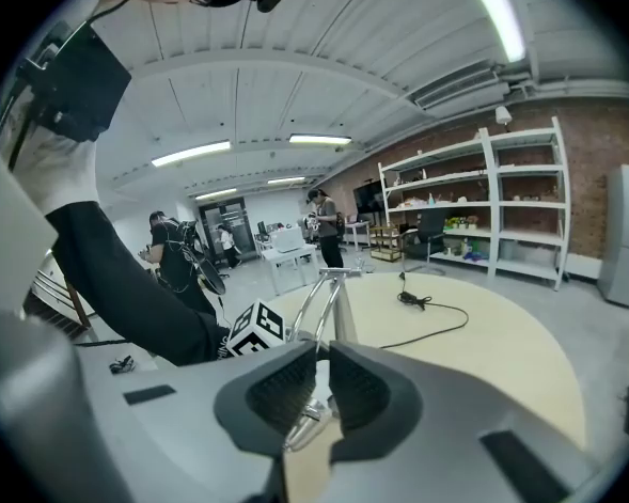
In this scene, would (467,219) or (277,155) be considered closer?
(467,219)

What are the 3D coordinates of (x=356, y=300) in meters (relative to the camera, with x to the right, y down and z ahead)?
(0.158, 0.186, 0.580)

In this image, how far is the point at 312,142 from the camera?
3.172 m

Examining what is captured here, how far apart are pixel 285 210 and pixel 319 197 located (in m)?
3.095

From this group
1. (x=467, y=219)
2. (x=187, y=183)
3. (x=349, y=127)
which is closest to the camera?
(x=467, y=219)

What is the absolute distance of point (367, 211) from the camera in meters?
3.892

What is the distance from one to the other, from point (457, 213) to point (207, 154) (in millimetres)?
4587

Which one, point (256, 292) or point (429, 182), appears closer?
point (429, 182)

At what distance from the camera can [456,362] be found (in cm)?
22.0

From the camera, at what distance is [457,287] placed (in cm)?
46.7

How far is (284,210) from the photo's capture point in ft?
17.120

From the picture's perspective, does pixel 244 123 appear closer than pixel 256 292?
Yes

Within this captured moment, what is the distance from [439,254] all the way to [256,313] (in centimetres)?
308.5

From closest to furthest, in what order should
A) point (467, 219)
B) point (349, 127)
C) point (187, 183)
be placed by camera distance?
point (467, 219) → point (349, 127) → point (187, 183)

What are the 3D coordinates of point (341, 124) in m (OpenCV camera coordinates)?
(0.498, -2.500, 2.690)

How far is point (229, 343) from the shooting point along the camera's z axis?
19.8cm

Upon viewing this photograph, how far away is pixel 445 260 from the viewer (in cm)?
239.8

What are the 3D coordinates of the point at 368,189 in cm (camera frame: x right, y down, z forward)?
(129.4, -150.0, 362.3)

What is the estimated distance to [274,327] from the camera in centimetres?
23.1

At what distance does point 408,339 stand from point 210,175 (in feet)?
16.373

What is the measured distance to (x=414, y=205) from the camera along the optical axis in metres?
2.611

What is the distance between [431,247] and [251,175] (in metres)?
4.854

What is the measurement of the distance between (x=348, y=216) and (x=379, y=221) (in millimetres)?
1400
